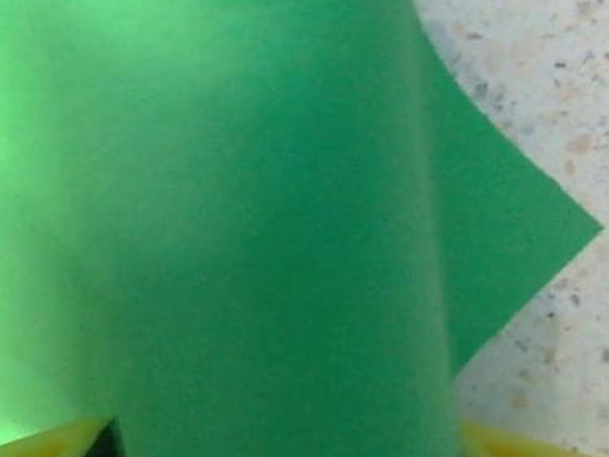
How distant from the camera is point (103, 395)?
9.8 centimetres

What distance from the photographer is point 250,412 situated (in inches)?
2.97

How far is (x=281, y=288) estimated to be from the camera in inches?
2.95

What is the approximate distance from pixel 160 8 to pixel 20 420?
6.9 centimetres

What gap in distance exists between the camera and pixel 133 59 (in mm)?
76

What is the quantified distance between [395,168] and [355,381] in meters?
0.03

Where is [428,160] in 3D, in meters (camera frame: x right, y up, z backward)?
(0.017, 0.009, -0.087)

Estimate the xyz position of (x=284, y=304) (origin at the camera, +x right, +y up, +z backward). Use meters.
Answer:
(-0.002, -0.009, -0.075)

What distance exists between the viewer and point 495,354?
0.10 meters

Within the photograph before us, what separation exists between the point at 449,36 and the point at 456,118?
1.1cm

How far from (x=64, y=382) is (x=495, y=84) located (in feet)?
0.26

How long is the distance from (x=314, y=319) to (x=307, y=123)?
0.90 inches

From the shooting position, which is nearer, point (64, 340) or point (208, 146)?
point (208, 146)

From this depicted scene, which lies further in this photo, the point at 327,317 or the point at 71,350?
the point at 71,350

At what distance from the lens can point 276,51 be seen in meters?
0.07

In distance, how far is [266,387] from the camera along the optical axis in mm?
75

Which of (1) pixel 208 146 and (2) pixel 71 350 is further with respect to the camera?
(2) pixel 71 350

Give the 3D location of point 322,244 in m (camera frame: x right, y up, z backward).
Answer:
(0.002, -0.002, -0.075)

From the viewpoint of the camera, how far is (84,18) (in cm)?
7.7

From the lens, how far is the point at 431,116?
8.8 cm

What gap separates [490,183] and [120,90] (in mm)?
51
